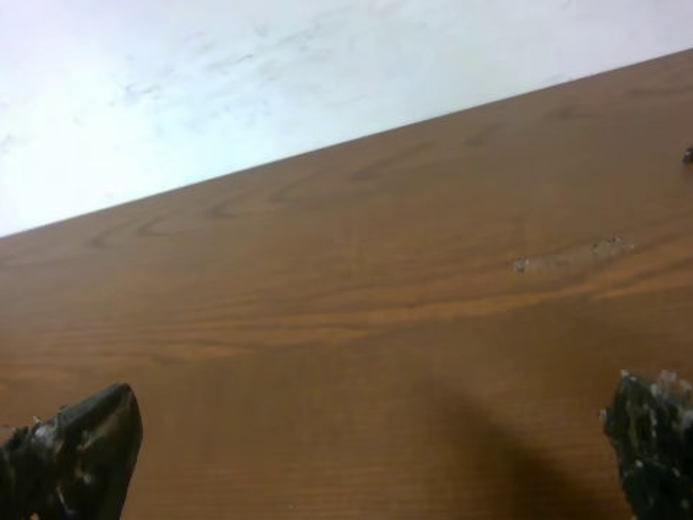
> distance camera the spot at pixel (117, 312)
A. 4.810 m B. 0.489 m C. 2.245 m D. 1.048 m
B
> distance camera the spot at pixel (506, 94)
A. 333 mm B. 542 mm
B
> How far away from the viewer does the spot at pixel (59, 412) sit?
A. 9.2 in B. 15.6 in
B
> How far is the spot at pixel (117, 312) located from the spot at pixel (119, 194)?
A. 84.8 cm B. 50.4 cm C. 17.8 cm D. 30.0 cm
D
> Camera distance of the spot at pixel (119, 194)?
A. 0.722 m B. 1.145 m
A
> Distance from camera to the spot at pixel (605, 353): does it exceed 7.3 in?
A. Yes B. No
A
